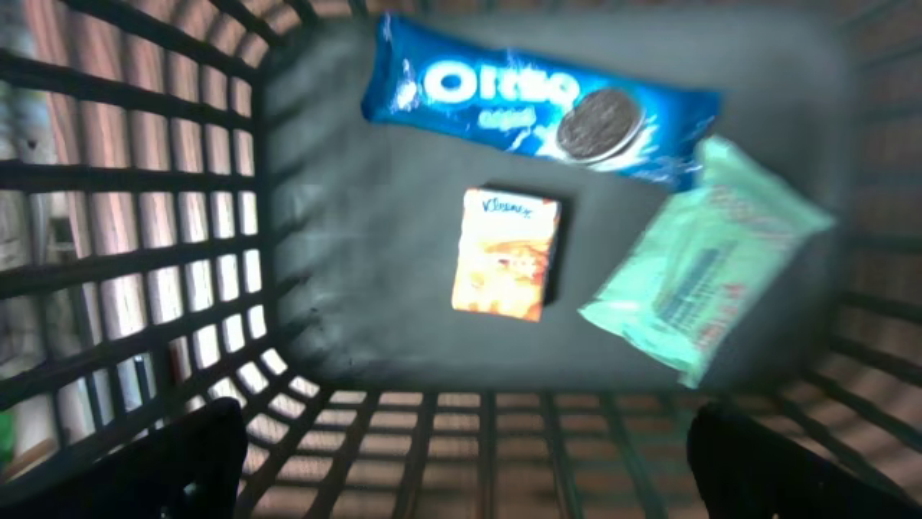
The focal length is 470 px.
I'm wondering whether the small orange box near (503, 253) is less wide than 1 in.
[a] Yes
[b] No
[b] No
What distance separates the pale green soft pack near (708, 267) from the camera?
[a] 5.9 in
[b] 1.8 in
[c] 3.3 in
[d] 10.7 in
[d] 10.7 in
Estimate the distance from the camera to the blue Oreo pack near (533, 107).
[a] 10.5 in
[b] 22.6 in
[a] 10.5 in
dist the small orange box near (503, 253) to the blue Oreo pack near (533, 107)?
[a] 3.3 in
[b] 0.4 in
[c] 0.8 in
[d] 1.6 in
[a] 3.3 in
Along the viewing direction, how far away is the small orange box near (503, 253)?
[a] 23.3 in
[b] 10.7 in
[b] 10.7 in
